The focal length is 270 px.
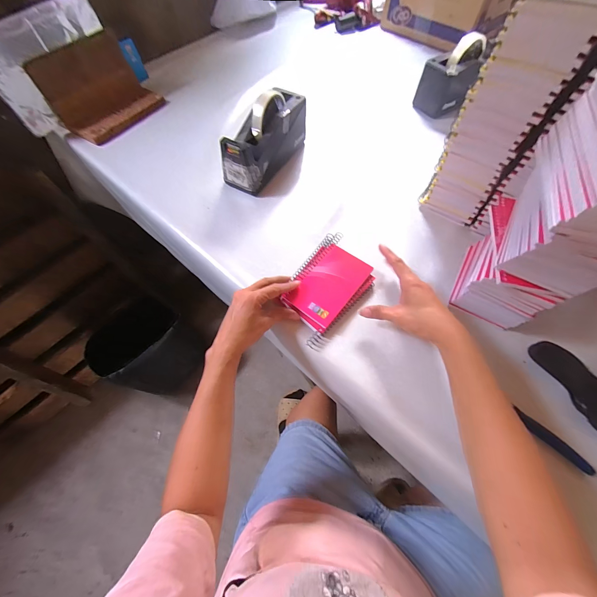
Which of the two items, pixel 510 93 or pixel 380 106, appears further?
pixel 380 106

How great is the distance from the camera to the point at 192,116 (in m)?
0.656

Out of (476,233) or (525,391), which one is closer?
(525,391)

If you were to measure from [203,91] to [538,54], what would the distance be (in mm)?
695

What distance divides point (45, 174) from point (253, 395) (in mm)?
952

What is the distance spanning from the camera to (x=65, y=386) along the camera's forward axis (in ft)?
3.331

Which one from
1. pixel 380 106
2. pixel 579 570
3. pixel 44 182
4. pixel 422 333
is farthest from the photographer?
pixel 44 182

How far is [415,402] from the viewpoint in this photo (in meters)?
0.357

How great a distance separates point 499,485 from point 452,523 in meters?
0.276

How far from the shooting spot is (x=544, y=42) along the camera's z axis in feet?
0.957

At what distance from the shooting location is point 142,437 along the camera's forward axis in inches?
43.04

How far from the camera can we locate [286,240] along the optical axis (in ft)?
1.587

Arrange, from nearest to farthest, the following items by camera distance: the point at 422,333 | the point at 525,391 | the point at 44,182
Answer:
the point at 422,333
the point at 525,391
the point at 44,182

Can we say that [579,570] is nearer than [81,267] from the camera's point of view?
Yes

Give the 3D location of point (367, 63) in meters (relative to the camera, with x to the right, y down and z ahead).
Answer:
(0.184, -0.631, 0.739)

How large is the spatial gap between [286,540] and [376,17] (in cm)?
125.1

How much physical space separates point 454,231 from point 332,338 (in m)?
0.299

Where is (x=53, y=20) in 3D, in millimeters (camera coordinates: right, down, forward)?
(-475, -538, 523)

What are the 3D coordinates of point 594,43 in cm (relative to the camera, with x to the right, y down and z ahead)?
(29.0, -24.9, 27.3)

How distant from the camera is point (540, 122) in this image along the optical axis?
1.090 feet

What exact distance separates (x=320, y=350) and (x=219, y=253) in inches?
9.34

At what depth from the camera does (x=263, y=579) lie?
24.5 cm

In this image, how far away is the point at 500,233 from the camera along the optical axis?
35.4 centimetres
